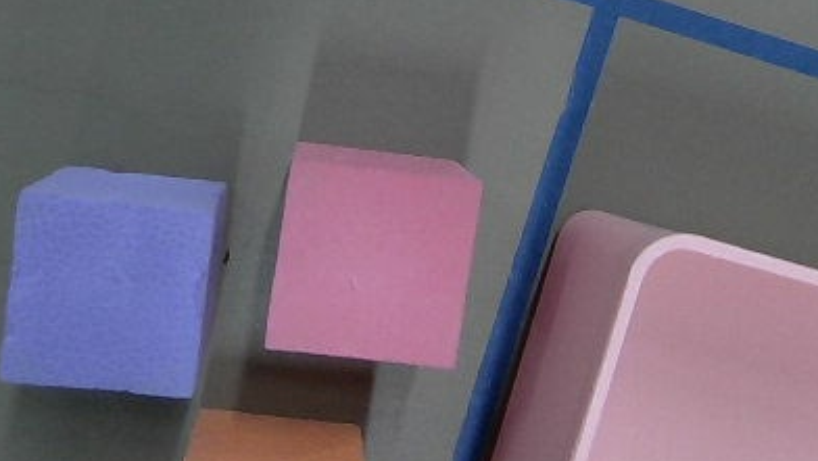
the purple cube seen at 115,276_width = 5.8 centimetres
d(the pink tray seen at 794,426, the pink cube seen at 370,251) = 19.0 centimetres
